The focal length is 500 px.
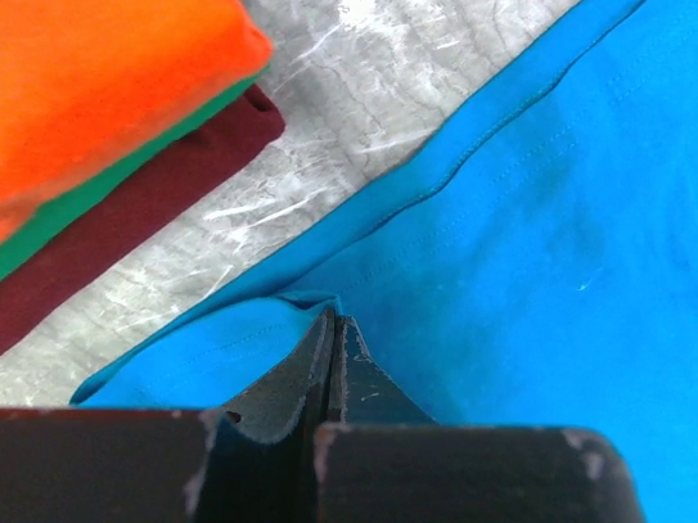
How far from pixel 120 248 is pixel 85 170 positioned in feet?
0.220

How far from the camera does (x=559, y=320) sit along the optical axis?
0.674 ft

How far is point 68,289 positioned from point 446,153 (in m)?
0.122

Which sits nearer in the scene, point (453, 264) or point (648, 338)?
point (453, 264)

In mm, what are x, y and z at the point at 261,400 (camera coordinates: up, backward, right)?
(-23, -84, -15)

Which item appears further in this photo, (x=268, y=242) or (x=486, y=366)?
(x=486, y=366)

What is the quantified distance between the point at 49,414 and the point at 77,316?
0.551 feet

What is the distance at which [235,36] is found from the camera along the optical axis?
0.191 feet

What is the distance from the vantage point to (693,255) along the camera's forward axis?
199 millimetres

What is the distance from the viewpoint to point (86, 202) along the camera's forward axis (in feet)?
0.331

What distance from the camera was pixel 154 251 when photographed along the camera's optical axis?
0.575 feet

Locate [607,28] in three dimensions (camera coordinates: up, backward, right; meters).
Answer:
(0.074, -0.159, 0.083)

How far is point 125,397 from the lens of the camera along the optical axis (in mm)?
191

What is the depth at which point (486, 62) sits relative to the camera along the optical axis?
6.29 inches

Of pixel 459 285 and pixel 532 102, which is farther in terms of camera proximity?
pixel 459 285

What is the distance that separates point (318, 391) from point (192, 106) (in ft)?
0.169

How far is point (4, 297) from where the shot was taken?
0.403 ft

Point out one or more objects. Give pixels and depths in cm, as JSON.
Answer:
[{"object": "hem", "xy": [463, 167], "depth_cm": 17.2}]
